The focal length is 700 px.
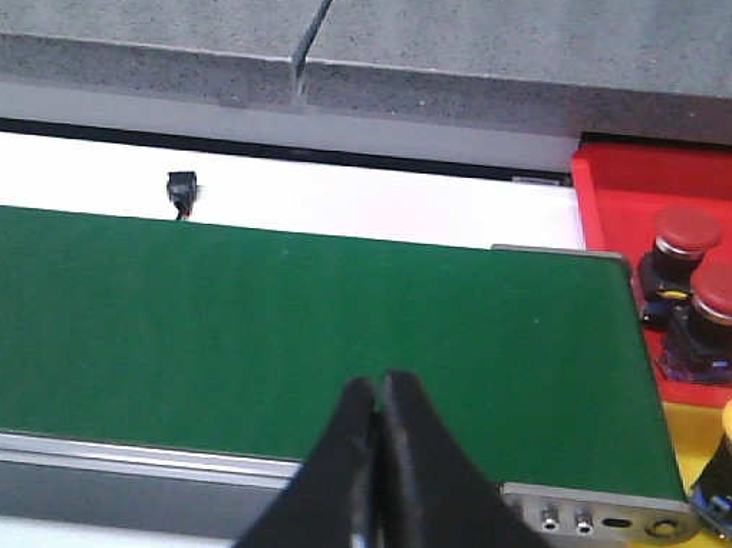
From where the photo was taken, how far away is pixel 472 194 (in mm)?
560

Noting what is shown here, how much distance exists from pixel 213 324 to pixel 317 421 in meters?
0.079

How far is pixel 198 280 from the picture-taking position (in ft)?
1.246

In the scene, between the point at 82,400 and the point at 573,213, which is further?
the point at 573,213

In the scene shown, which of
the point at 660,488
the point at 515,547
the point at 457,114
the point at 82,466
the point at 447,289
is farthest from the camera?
the point at 457,114

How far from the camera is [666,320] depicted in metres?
0.441

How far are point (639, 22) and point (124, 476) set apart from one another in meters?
0.526

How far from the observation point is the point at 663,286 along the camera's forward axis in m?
0.427

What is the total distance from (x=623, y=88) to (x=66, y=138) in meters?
0.457

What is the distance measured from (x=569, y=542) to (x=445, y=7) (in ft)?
1.454

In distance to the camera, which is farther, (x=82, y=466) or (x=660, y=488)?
(x=82, y=466)

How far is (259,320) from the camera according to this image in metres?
0.360

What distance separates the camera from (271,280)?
381 mm

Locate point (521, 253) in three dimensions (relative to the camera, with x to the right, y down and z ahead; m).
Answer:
(0.089, -0.012, 0.402)

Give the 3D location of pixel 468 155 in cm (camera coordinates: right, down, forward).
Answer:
(8.4, -9.7, 57.4)

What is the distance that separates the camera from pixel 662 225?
41.5 cm

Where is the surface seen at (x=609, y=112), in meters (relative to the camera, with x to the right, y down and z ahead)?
(0.179, -0.119, 0.514)

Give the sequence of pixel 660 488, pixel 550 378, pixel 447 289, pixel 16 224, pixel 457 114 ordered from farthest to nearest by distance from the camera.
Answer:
pixel 457 114 > pixel 16 224 > pixel 447 289 > pixel 550 378 > pixel 660 488

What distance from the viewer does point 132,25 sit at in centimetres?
54.9

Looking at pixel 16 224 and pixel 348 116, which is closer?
pixel 16 224

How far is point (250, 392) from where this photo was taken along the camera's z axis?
328 mm

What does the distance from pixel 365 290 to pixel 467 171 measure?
241 mm

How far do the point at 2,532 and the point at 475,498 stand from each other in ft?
1.135
